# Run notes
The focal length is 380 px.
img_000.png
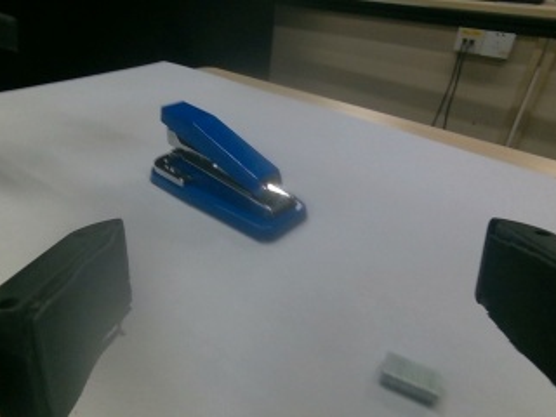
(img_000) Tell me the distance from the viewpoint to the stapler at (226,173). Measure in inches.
That's 10.6in.

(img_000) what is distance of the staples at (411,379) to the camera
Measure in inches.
It's about 6.6in away.

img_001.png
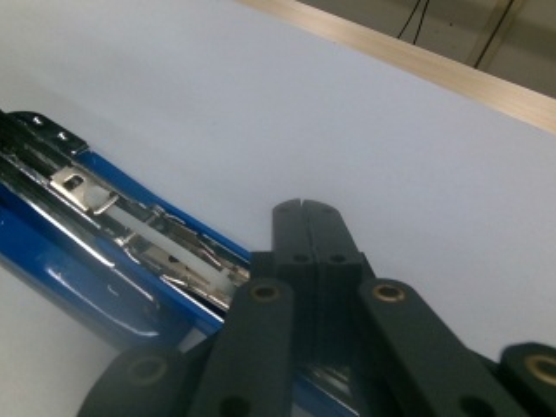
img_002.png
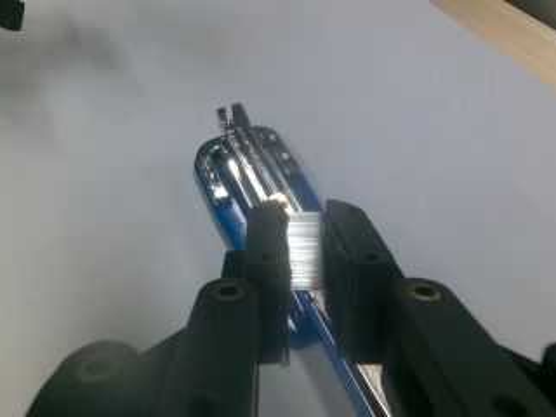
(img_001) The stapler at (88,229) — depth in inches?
I'd estimate 4.8in.

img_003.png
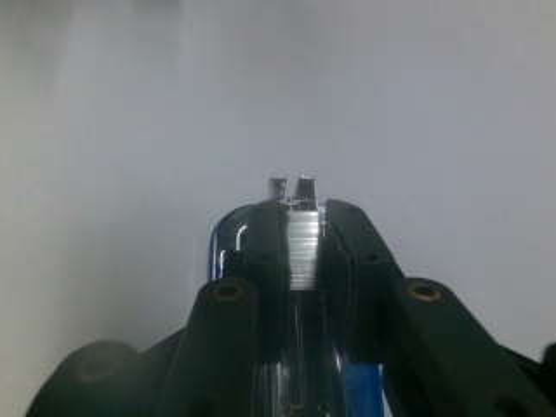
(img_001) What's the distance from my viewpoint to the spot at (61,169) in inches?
Approximately 5.2in.

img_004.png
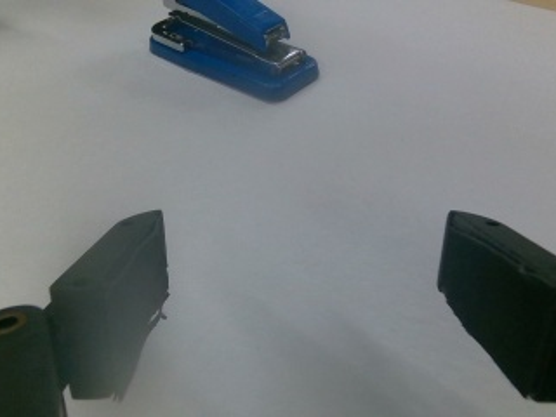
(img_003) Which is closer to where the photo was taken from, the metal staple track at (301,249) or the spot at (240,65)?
Should be the metal staple track at (301,249).

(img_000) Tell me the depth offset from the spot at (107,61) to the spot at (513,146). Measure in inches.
The spot at (513,146) sits 16.7in further back.

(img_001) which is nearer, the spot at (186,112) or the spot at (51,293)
That would be the spot at (51,293).

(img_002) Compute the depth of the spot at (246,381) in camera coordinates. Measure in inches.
Maybe 2.0in.

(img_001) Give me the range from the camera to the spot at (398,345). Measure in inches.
About 2.2in from the camera.

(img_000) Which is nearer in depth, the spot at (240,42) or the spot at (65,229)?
Closer: the spot at (65,229)

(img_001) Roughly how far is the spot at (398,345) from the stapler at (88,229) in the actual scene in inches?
I'd say 4.1in.

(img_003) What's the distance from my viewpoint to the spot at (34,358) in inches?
5.0in.

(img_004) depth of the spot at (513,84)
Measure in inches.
Maybe 9.6in.

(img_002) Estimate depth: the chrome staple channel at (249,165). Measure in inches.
Somewhere near 8.0in.

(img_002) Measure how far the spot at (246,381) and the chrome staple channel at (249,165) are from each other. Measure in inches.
My estimate is 6.3in.

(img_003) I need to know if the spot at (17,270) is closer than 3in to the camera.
nope

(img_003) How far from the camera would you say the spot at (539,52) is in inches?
Approximately 8.5in.

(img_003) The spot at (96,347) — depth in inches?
The camera is 2.4in from the spot at (96,347).

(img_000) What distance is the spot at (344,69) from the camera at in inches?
About 59.2in from the camera.

